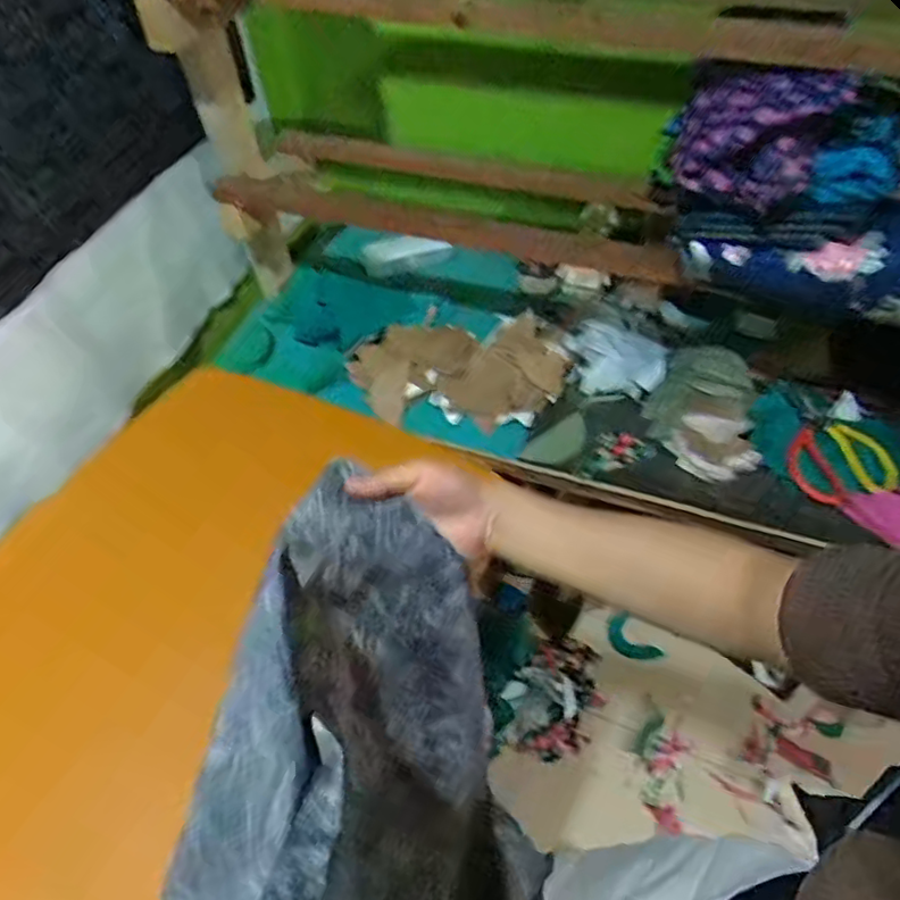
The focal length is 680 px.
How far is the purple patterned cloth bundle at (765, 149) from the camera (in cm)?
62.6
